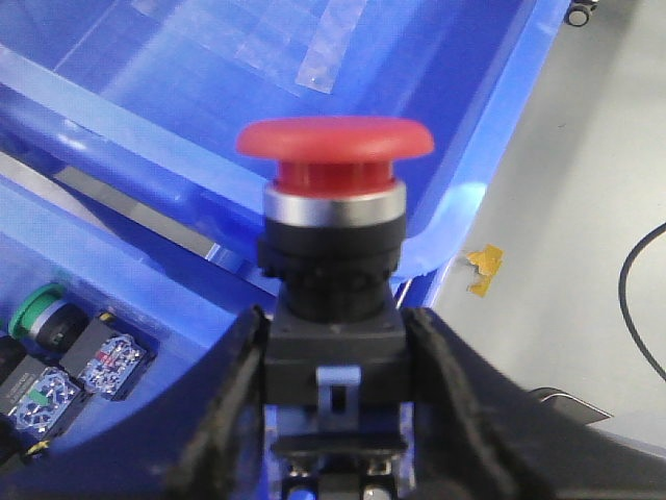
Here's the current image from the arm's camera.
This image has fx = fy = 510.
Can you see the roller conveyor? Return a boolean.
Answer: False
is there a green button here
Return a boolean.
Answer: True
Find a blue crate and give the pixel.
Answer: (458,214)
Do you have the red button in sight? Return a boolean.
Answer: True
